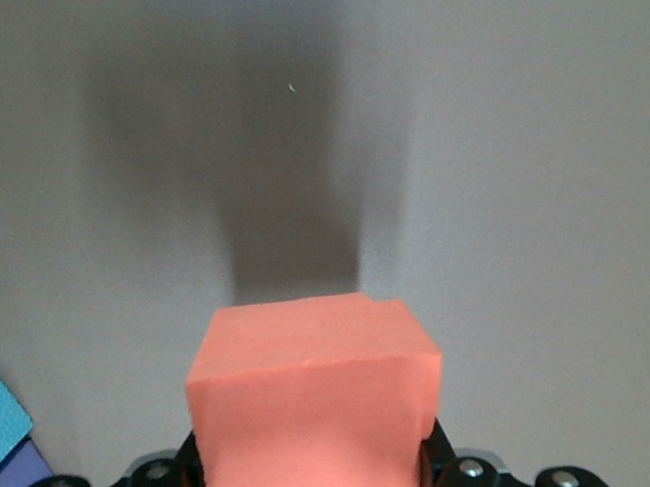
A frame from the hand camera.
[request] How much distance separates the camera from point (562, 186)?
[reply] 24.9 centimetres
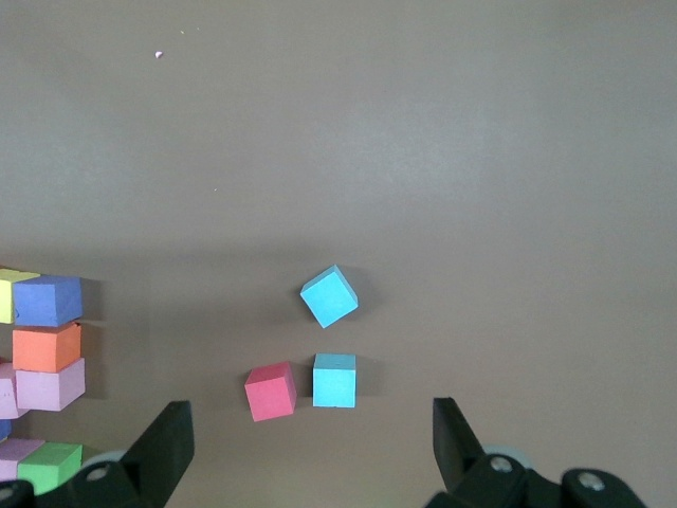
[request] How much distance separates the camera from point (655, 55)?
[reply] 57.4 centimetres
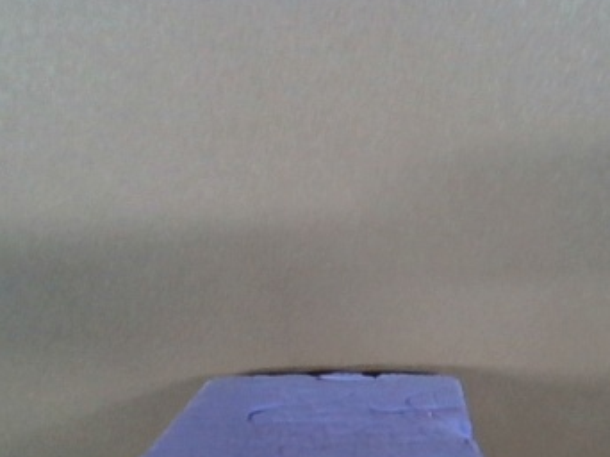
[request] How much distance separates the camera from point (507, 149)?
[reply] 15.4 centimetres
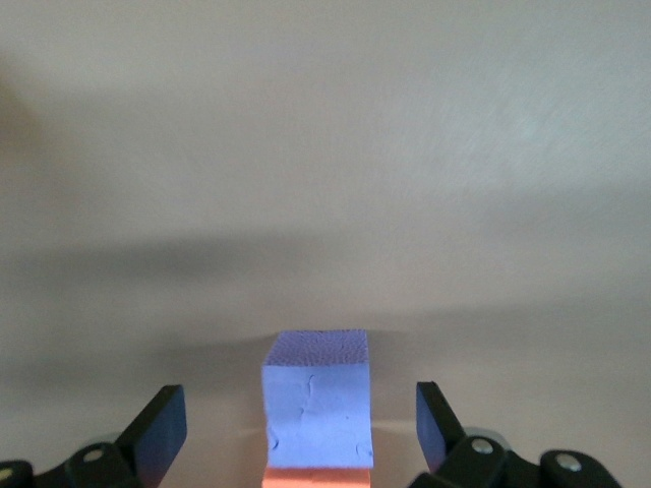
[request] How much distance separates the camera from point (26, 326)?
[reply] 28.8 centimetres
